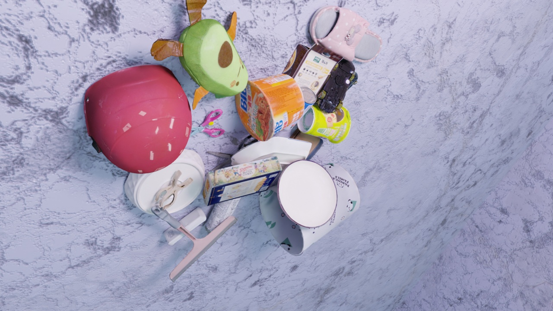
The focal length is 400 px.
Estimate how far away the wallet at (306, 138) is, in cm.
119.2
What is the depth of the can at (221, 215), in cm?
115.9
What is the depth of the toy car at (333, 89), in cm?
106.8
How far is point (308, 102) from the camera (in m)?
1.004
